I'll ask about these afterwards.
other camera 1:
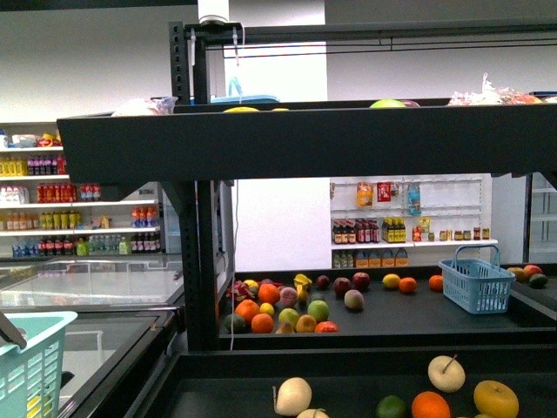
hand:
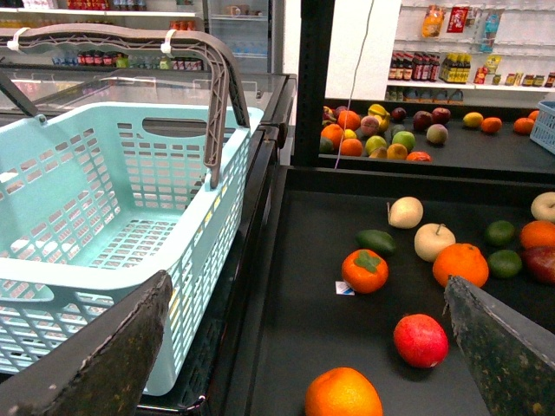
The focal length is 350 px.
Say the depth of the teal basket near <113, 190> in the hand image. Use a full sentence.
The depth at the teal basket near <113, 190> in the hand image is 55.9 cm.
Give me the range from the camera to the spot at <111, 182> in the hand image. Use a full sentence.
In camera coordinates, the spot at <111, 182> in the hand image has a depth of 55.4 cm.
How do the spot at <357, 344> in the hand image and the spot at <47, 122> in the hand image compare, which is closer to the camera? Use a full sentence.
From the camera's viewpoint, the closer of the spot at <357, 344> in the hand image and the spot at <47, 122> in the hand image is the spot at <47, 122> in the hand image.
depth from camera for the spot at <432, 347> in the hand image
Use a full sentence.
The spot at <432, 347> in the hand image appears at a camera distance of 50.1 cm.
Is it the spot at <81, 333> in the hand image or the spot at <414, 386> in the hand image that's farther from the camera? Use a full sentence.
Comparing the spot at <414, 386> in the hand image and the spot at <81, 333> in the hand image, the more distant object is the spot at <414, 386> in the hand image.
